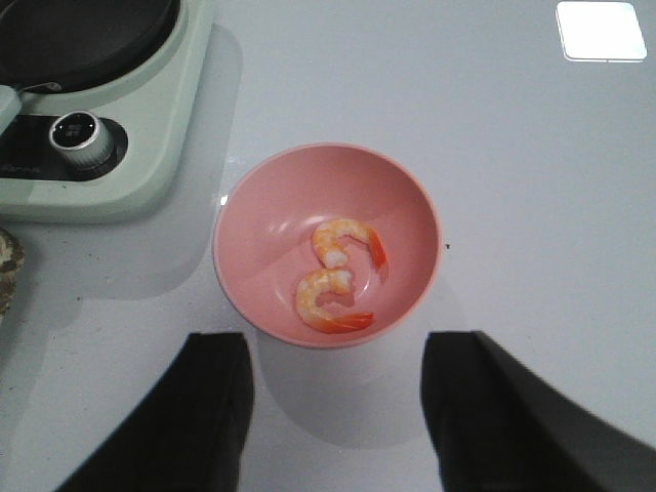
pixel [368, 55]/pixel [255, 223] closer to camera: Pixel [255, 223].
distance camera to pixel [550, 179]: 14.9 inches.
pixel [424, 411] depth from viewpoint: 4.4 inches.
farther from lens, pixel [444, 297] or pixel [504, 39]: Pixel [504, 39].
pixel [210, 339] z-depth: 4.2 inches.
